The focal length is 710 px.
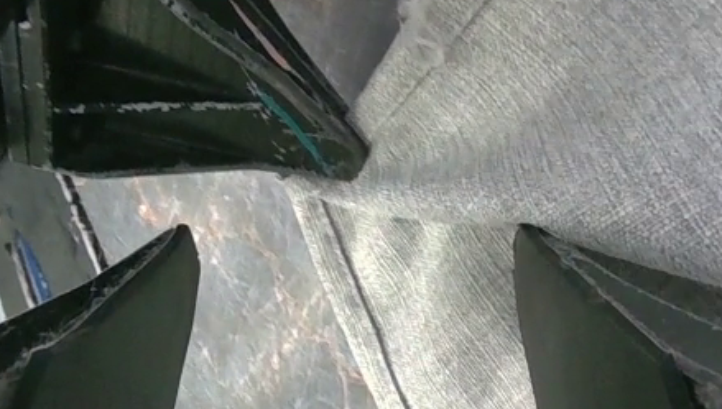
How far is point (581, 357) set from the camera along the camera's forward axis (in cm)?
10.5

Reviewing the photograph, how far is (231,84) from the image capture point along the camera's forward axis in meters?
0.17

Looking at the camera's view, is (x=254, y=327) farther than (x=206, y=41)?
Yes

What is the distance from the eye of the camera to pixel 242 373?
0.828 feet

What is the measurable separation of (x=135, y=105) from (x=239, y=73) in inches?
1.01

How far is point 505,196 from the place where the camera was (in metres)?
0.16

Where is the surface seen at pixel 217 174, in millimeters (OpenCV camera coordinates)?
(-53, -11, 262)

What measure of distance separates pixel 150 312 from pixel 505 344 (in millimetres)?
85

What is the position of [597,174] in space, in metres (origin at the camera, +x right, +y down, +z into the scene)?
(0.048, -0.006, 0.143)

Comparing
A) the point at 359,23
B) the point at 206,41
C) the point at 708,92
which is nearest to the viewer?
the point at 708,92

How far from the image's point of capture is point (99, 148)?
178mm

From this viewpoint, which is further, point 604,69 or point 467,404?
point 467,404

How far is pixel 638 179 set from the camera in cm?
13.7

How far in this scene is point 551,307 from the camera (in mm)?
120

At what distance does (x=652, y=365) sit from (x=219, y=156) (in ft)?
0.43

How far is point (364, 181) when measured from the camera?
0.633ft

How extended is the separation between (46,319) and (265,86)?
8.4 centimetres

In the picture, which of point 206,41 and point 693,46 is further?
point 206,41

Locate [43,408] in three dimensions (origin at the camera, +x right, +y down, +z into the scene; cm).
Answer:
(-3.4, 2.2, 7.8)

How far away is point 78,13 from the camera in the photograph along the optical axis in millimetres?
148

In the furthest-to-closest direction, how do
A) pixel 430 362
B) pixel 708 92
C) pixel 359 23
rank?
pixel 359 23 > pixel 430 362 > pixel 708 92

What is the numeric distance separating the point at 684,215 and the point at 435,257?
0.214 feet

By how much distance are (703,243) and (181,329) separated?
98mm
